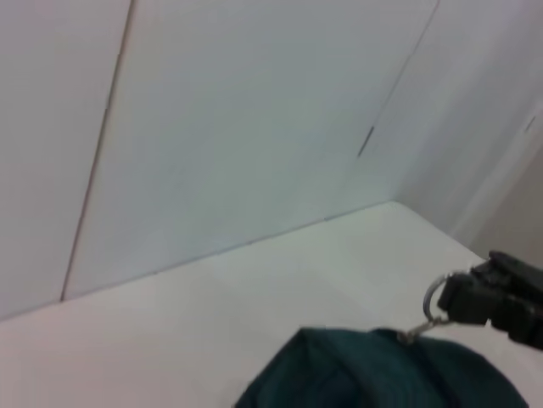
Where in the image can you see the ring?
[433, 298]

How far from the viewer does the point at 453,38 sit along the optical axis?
2.066 feet

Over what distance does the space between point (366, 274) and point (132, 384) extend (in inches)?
13.30

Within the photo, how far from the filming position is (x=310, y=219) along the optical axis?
0.668m

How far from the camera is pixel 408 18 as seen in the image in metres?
0.527

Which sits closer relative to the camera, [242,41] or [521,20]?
[242,41]

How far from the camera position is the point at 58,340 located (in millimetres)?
394

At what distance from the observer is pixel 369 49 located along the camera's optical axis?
51.2cm

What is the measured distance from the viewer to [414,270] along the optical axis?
693 mm

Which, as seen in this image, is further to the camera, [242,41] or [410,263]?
[410,263]

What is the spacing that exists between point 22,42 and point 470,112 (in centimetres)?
73.9

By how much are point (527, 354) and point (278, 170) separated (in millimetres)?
385

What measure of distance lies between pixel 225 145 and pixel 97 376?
0.678ft

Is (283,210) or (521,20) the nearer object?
(283,210)

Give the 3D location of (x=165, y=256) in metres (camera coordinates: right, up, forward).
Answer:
(-0.094, -0.047, 0.486)

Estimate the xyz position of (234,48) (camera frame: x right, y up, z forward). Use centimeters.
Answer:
(-2.3, 11.6, 37.9)

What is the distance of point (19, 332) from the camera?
387mm

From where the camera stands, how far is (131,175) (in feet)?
1.266
